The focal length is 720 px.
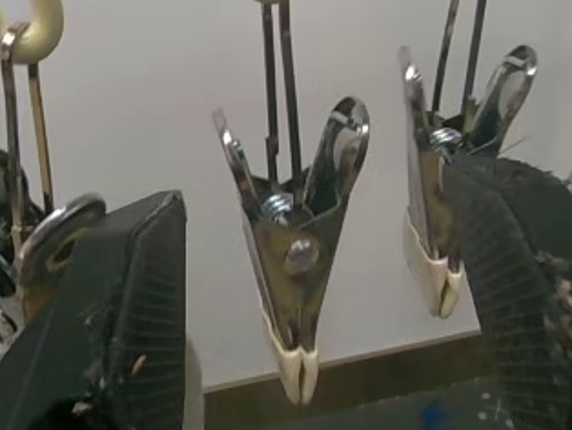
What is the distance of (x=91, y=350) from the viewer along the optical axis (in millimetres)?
70

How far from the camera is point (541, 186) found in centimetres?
8.6

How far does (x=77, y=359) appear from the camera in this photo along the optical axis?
0.070m

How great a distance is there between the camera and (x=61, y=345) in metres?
0.071

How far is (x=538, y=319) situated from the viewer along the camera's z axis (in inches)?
2.94
